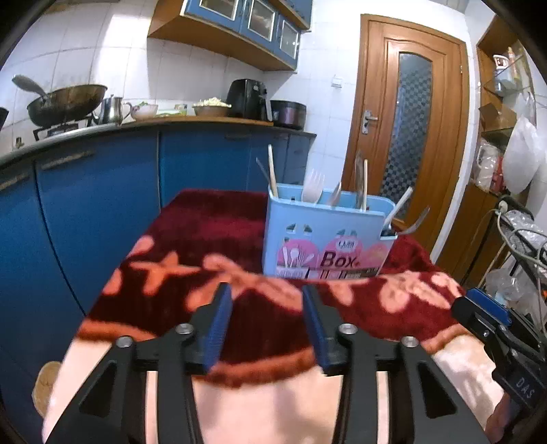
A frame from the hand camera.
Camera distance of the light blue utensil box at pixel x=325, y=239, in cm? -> 25.1 cm
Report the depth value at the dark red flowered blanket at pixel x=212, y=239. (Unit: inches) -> 13.3 in
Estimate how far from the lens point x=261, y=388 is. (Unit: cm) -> 14.1 cm
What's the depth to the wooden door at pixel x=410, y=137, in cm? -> 111.5 cm
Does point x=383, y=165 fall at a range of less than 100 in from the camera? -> yes
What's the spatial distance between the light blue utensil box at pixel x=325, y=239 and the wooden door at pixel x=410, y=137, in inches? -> 56.5 in
